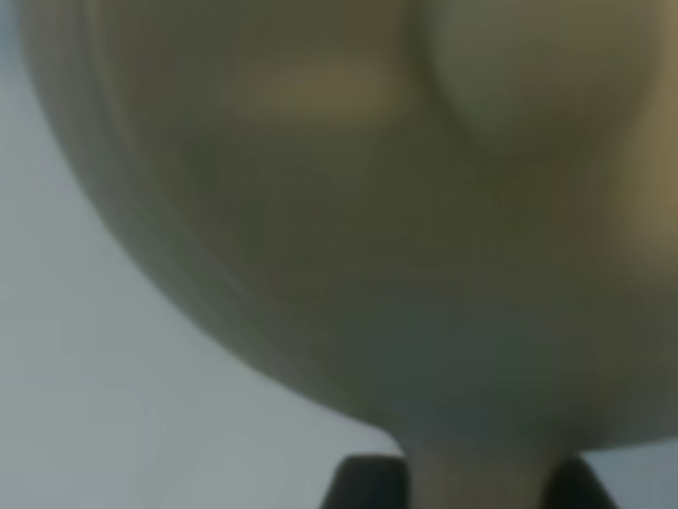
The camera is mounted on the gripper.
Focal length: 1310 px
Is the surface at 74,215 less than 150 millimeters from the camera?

no

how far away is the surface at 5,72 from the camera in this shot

around 299 millimeters

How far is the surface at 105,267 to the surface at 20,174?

around 29 millimeters

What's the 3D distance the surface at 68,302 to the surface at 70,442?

around 37 millimeters

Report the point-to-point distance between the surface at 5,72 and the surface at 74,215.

around 36 millimeters

